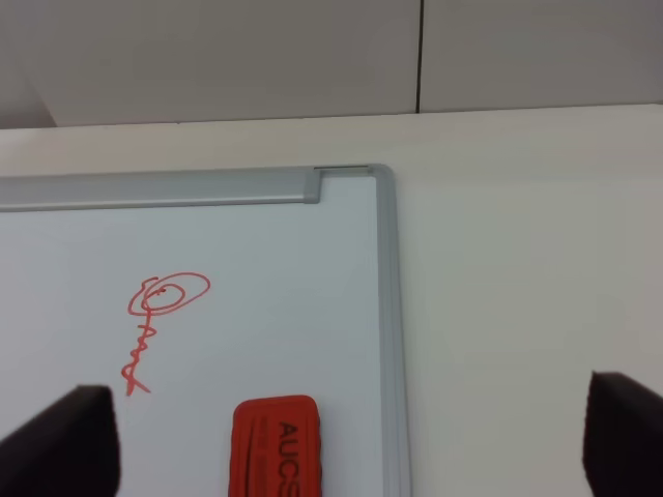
Hey, which is nearer the camera, the scribble located at [165, 311] or the eraser located at [277, 447]? Tell me briefly.
Answer:
Closer: the eraser
From this vantage point, how far off is pixel [301, 180]? A rough figure will do. Tell me briefly.
Answer:
That's 59 cm.
Taking depth into account, what's the distance between the eraser located at [277, 447] and the scribble located at [165, 311]? A rough figure will do. Tell me briefly.
Answer:
I get 16 cm.
Which is the closer of the two, pixel [531, 431] or pixel [28, 241]? Tell me briefly.
Answer:
It's pixel [531, 431].
So how far is pixel [531, 431] from pixel [542, 333]? A rough figure will do. Tell me briefly.
Answer:
Looks like 8 cm.
